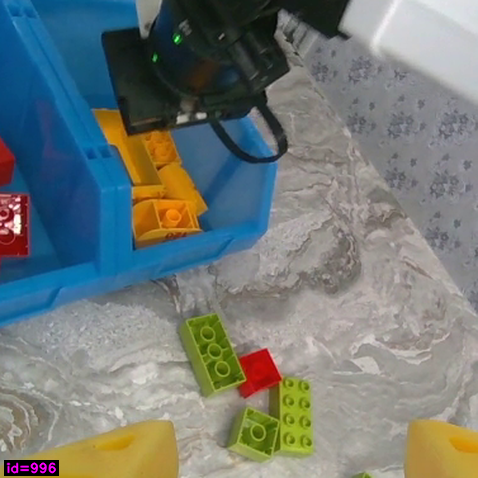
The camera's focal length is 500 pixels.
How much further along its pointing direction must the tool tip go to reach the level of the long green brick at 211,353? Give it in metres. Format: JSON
{"estimate_m": 0.276}
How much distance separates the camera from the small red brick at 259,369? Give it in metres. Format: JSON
{"estimate_m": 0.423}
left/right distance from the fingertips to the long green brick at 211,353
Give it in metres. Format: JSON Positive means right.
{"right_m": -0.066}
